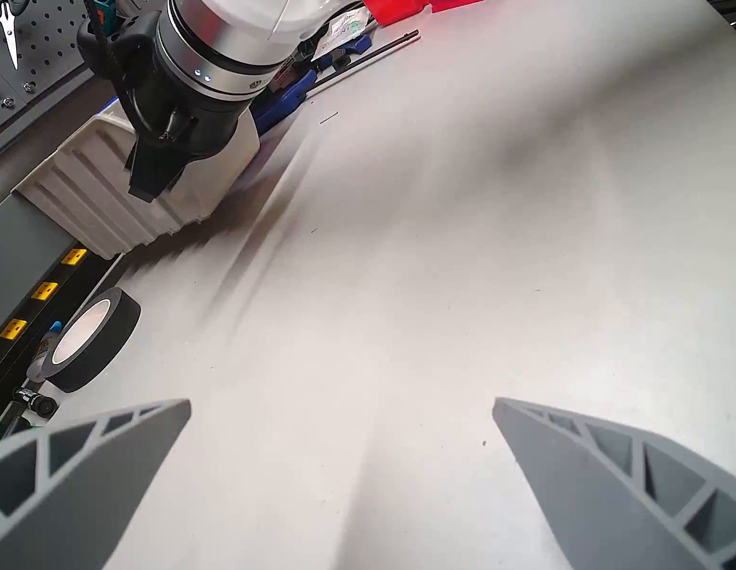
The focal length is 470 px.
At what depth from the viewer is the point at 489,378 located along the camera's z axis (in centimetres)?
18.0

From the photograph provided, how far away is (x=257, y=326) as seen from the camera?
299 mm

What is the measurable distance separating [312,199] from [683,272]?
0.948 feet

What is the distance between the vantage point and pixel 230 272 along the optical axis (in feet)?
1.257

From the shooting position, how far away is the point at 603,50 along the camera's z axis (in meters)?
0.309

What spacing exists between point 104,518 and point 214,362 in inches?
8.99

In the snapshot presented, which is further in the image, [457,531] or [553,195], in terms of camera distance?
[553,195]

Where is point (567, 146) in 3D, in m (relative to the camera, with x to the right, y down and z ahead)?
(0.112, -0.077, 0.255)

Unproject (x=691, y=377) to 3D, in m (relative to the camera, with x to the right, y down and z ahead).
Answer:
(0.103, 0.029, 0.140)

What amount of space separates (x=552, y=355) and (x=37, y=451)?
0.162m

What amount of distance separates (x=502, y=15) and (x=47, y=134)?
549mm

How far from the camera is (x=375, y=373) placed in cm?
21.4

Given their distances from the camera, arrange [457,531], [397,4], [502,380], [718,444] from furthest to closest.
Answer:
[397,4] > [502,380] > [457,531] > [718,444]

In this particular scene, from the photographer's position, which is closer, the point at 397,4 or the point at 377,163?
the point at 377,163

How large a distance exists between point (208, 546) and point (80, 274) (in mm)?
520

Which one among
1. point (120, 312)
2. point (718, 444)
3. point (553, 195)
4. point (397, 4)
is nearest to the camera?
point (718, 444)

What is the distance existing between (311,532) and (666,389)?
0.445 feet

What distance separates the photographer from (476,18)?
19.93 inches

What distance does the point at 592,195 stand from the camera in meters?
0.220

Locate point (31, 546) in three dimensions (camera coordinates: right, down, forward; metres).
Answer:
(-0.048, 0.038, 0.056)

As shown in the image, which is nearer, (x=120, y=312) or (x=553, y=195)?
(x=553, y=195)

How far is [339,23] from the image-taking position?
0.760 metres

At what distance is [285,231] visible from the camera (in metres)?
0.380
